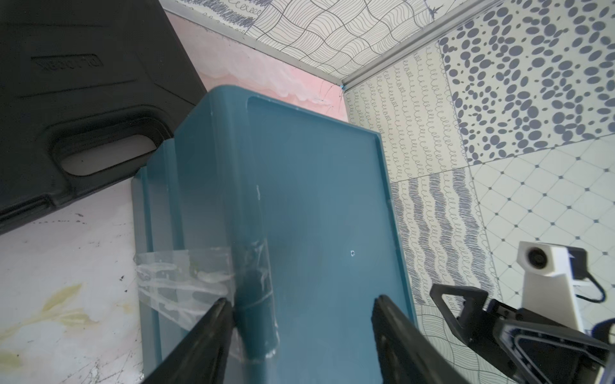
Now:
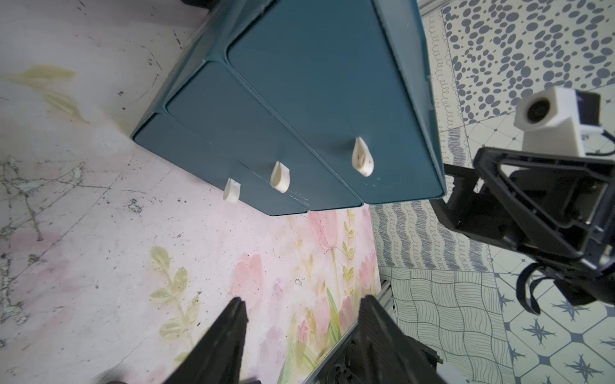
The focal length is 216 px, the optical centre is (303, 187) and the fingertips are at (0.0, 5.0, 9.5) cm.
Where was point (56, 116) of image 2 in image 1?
[72, 331]
